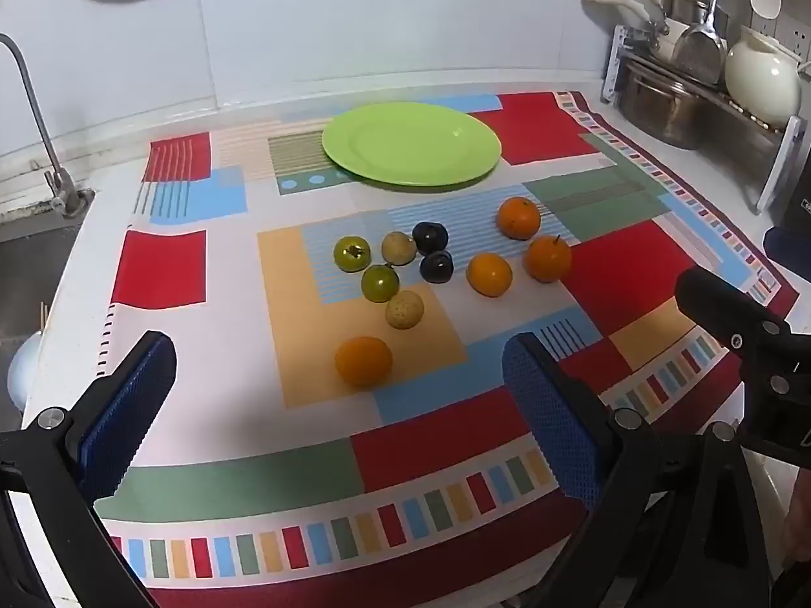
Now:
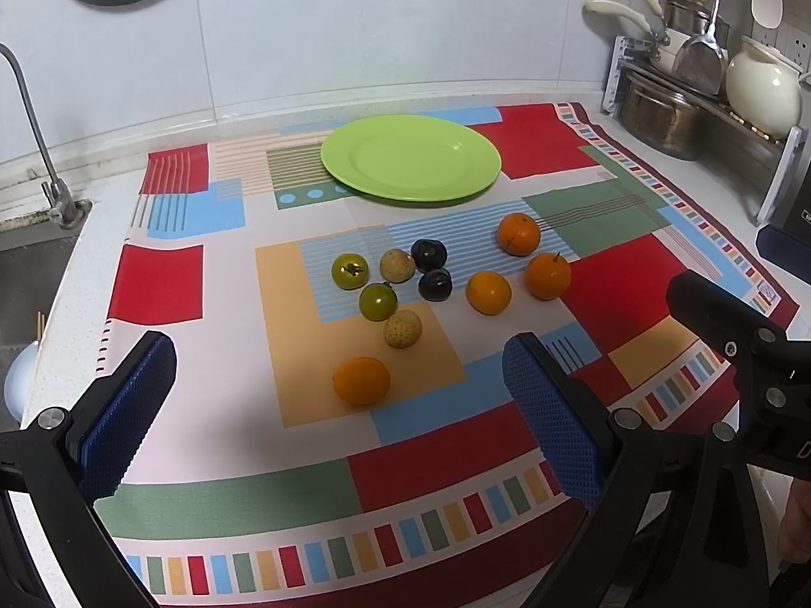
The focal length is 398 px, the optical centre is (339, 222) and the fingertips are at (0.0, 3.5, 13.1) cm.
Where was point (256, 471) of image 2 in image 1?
[258, 452]
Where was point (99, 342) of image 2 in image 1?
[102, 328]
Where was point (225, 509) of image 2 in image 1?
[228, 490]
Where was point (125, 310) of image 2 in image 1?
[128, 295]
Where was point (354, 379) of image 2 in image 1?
[356, 359]
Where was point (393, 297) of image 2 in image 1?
[395, 279]
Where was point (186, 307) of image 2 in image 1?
[189, 291]
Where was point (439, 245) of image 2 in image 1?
[440, 228]
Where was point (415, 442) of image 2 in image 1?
[417, 422]
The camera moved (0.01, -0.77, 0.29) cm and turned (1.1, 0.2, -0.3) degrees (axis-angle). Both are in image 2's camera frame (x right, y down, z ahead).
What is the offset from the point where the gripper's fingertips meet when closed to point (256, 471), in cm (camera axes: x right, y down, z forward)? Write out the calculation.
Match in image 1: (258, 452)
Lens distortion: too large to triangulate
Depth ≈ 19.9 cm
Right of the camera ≈ -4.9 cm
Down from the camera ≈ 14.8 cm
Offset = (right, down, depth) − fingertips = (-4.9, 14.8, 19.9) − (0.0, 3.5, 13.1) = (-4.9, 11.3, 6.8) cm
Between the fingers? no
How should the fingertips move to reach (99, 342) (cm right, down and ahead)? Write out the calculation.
Match in image 1: (102, 328)
Lens distortion: too large to triangulate
Depth ≈ 25.6 cm
Right of the camera ≈ -18.5 cm
Down from the camera ≈ 9.3 cm
Offset = (right, down, depth) − fingertips = (-18.5, 9.3, 25.6) − (0.0, 3.5, 13.1) = (-18.5, 5.8, 12.5) cm
Between the fingers? no
